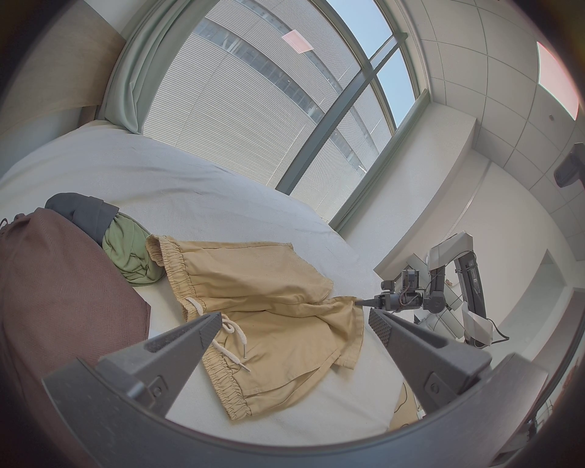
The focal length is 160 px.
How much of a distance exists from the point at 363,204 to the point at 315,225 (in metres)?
1.260

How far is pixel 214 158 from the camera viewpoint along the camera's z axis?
1.050m

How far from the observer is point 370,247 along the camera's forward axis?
6.419ft

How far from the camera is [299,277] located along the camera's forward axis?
45.7 cm

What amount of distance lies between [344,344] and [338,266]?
17.33 inches

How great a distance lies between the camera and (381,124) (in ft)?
5.274

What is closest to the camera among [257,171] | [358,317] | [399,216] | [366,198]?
[358,317]

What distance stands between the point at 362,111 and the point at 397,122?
2.676 feet

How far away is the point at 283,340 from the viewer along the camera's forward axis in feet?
0.848

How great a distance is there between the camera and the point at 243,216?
0.580 m

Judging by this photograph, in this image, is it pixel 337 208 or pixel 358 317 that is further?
pixel 337 208

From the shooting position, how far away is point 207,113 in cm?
80.9

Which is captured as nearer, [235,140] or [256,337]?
[256,337]

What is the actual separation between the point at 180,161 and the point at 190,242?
0.606 metres

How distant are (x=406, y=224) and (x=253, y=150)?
6.238 feet

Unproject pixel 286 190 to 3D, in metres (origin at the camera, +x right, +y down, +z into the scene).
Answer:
(-0.050, -0.425, 1.500)

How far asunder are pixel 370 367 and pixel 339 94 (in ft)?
6.331

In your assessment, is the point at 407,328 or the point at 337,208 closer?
the point at 407,328

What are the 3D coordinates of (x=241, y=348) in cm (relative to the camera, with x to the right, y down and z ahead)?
(-7.4, 16.7, 19.4)

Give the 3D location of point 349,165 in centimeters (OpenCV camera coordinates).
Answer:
(69.8, -84.0, 175.2)

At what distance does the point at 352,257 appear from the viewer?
1044 millimetres

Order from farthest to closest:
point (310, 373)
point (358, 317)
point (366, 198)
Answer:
1. point (366, 198)
2. point (358, 317)
3. point (310, 373)

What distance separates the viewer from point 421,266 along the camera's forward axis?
171.4 centimetres
